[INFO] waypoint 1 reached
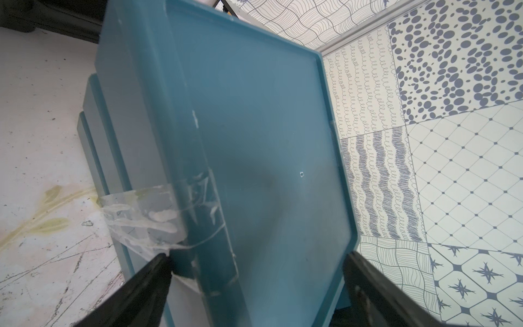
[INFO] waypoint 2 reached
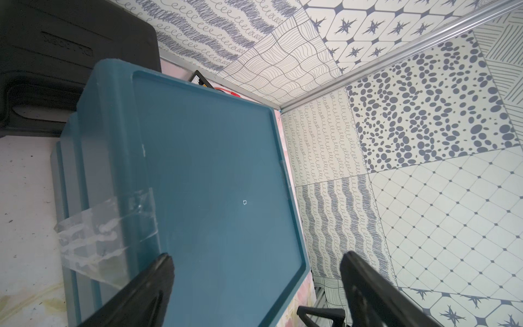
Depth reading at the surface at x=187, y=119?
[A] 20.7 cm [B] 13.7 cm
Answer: [B]
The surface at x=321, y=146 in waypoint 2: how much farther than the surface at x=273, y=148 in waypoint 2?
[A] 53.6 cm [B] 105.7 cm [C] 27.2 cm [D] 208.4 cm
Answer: [A]
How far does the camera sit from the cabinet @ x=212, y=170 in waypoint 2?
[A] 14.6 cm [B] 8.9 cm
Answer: [A]
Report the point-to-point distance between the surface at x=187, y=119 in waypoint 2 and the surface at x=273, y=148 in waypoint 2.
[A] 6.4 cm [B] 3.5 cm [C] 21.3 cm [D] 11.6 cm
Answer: [D]
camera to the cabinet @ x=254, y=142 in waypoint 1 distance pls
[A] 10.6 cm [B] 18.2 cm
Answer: [A]
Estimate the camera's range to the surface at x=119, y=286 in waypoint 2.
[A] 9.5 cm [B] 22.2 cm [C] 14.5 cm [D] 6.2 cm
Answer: [A]
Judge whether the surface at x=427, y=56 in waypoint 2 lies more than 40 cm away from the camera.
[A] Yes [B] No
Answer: [A]
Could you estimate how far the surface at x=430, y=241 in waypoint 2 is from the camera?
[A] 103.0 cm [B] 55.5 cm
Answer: [B]
